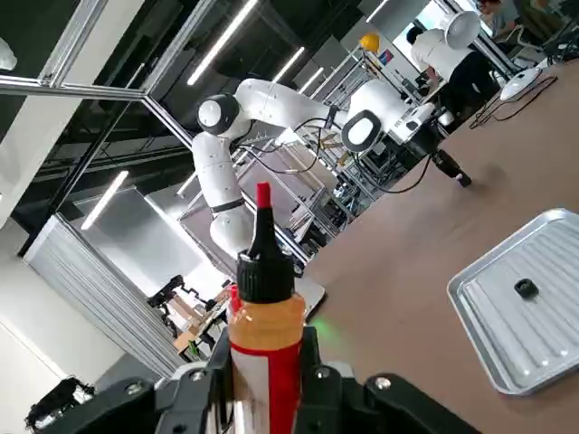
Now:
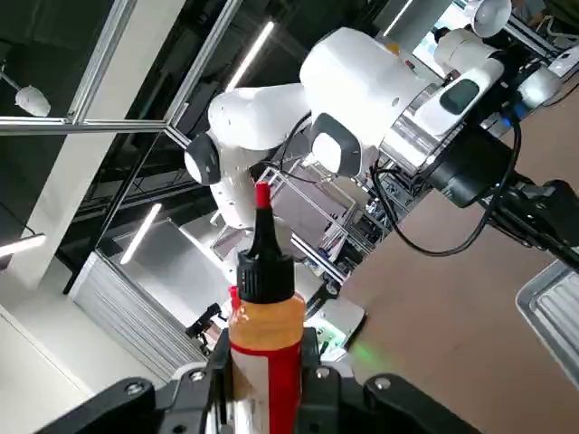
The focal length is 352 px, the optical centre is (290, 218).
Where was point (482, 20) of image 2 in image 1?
[454, 33]
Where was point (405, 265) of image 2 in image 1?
[365, 251]
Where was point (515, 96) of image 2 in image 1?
moved
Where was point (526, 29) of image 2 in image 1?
[492, 45]
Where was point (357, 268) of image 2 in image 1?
[321, 250]
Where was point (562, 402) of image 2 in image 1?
[465, 363]
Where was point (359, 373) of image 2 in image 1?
hidden
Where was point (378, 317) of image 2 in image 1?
[336, 296]
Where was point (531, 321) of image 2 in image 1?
[456, 305]
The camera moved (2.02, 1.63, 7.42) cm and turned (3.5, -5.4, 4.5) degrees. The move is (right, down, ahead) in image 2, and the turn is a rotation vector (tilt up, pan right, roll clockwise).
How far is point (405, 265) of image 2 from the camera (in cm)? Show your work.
Match in image 1: (365, 251)
Lens distortion: small
With the camera's turn undone = (365, 251) rotated by (-3.5, 5.4, -4.5) degrees = (404, 266)
Shift in x = 404 − 405 = -1 px, too small to triangulate
Depth by eye ≈ 98.8 cm
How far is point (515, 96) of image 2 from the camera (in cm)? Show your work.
Match in image 1: it moved, so can't triangulate
Depth by eye ≈ 31.4 cm
